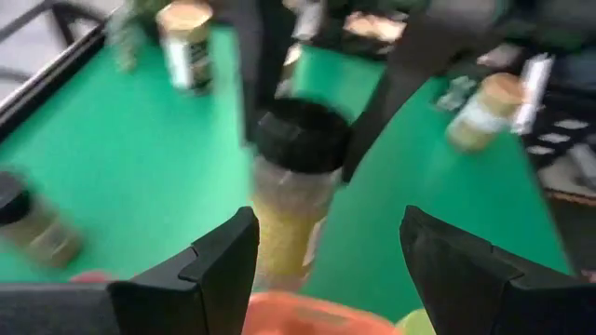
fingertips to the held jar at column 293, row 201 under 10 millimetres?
no
